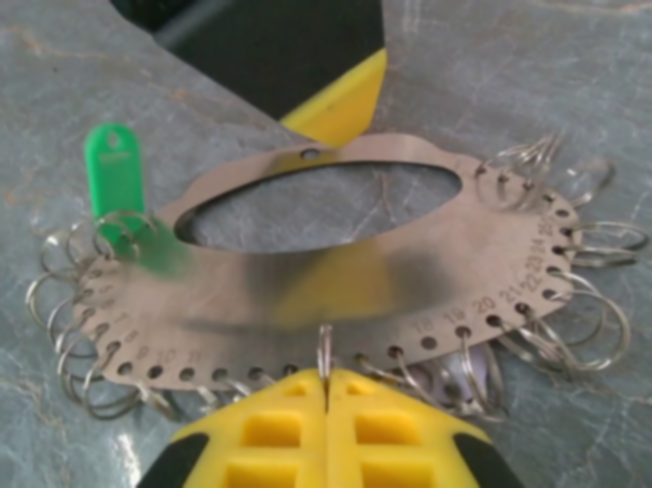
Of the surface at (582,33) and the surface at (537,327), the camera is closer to the surface at (537,327).
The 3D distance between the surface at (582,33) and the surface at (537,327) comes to 7 inches.
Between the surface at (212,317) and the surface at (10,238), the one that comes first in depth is the surface at (212,317).
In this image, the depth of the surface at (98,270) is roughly 6 inches.
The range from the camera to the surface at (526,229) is 5 inches.
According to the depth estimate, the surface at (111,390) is 5 inches from the camera.
